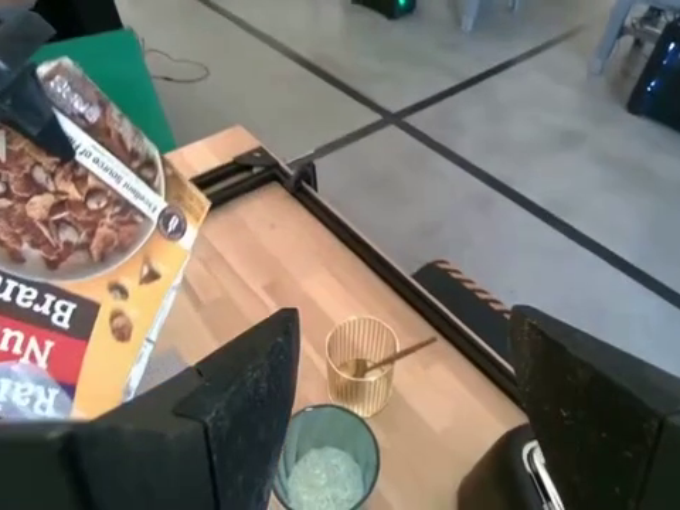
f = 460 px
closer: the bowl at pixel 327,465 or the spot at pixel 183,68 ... The bowl at pixel 327,465.
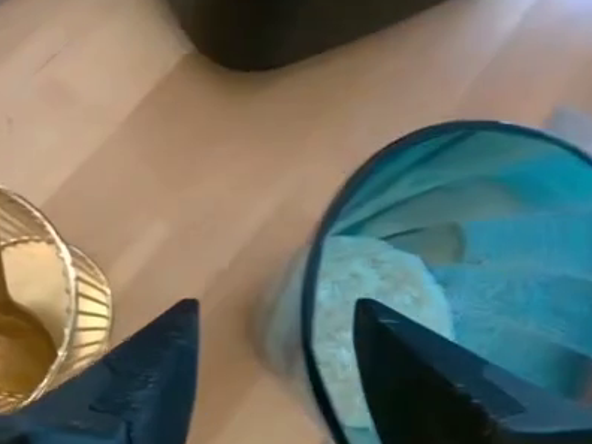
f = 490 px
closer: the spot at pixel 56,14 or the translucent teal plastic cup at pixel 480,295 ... The translucent teal plastic cup at pixel 480,295.
